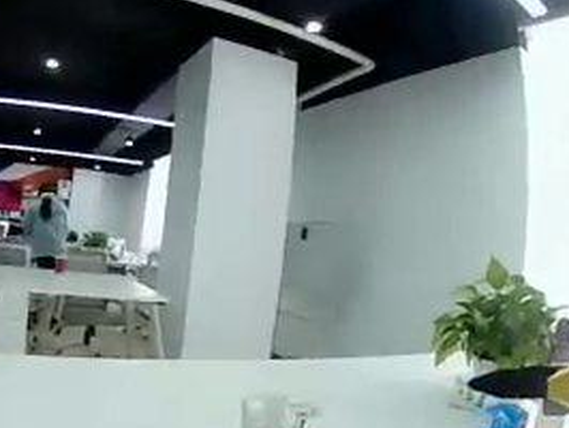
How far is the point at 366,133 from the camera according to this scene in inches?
140.62

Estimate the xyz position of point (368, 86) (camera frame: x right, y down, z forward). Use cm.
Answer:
(73.3, -103.4, 359.7)

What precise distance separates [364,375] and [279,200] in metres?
1.986

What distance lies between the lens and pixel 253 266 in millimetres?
3046

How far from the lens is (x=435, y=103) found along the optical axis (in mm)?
3038

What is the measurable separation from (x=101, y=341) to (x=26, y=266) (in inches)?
34.05

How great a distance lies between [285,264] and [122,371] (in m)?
3.116

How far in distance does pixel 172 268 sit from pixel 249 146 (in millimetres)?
995

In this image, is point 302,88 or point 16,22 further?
point 302,88

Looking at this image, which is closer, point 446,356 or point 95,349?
point 446,356

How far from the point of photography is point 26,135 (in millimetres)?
4884

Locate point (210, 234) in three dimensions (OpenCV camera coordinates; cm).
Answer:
(-47.6, 13.2, 289.4)

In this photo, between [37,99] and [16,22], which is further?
[37,99]

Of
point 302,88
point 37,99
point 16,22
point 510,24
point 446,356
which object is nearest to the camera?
point 446,356

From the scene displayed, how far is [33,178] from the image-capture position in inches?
193.29

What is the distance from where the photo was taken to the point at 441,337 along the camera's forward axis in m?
1.178

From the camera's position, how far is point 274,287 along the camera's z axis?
3.130m

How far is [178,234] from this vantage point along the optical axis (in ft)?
10.017

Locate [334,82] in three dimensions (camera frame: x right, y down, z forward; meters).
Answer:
(0.464, -1.098, 3.715)

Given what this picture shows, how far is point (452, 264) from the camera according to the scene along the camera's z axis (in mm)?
2747

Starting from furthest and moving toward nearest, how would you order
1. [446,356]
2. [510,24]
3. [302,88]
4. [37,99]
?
[37,99] > [302,88] > [510,24] > [446,356]

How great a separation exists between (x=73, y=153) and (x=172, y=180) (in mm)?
2687

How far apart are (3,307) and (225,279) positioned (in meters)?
1.429
